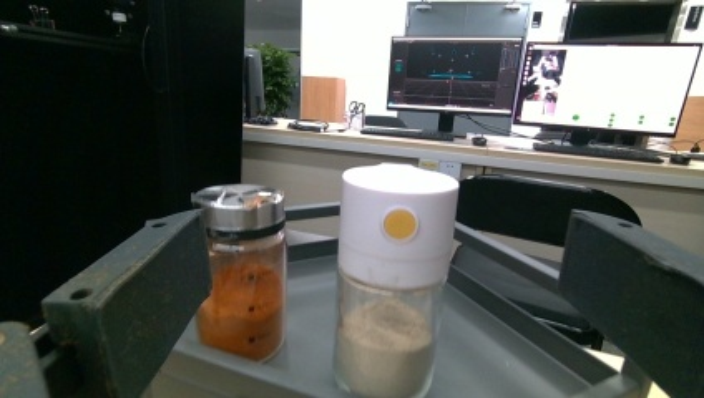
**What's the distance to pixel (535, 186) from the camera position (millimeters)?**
839 millimeters

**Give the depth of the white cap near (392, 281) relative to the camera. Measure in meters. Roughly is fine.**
0.19 meters

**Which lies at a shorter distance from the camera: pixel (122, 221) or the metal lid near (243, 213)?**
the metal lid near (243, 213)

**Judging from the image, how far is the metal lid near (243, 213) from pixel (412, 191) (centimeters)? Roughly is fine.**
10 centimeters

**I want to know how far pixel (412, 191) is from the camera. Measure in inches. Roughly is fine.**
7 inches

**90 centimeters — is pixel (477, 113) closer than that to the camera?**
nope

